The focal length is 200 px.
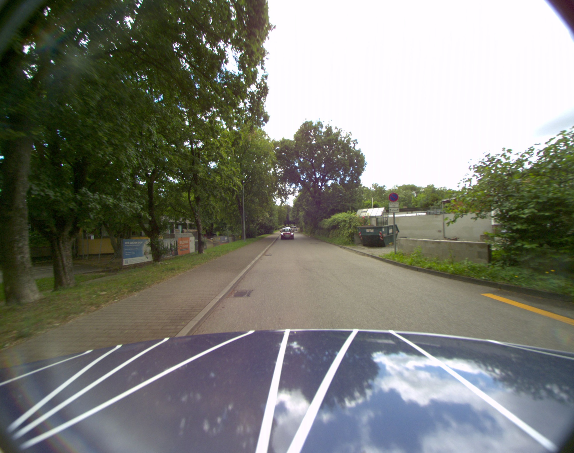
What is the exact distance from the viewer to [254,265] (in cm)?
880

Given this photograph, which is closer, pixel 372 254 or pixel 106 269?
pixel 372 254

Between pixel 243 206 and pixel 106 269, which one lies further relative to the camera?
pixel 243 206

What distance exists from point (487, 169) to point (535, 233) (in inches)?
112

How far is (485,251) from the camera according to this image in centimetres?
575

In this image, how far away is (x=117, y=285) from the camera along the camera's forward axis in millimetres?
5655

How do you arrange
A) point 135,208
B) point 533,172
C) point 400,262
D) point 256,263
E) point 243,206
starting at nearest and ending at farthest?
point 533,172 → point 135,208 → point 400,262 → point 256,263 → point 243,206

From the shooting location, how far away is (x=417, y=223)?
16500 mm

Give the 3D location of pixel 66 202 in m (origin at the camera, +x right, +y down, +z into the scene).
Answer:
(-5.38, -0.63, 4.88)

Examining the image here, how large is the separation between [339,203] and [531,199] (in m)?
25.4

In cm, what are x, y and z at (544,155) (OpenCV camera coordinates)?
(642, -183, 505)

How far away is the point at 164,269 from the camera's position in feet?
24.4

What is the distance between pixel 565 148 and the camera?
15.5 feet

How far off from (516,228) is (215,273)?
865 cm

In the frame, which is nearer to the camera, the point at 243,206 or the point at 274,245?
the point at 274,245

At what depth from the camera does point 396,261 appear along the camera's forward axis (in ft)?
27.2

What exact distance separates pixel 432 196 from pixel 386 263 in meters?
22.9

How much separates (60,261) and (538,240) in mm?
11953

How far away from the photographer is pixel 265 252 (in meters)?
13.3

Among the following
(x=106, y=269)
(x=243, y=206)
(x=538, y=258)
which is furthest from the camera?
(x=243, y=206)

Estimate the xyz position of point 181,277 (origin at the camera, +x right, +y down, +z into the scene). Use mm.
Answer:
(-3441, 1584, 6496)

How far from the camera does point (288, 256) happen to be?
38.3 feet

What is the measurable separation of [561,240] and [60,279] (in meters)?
12.1
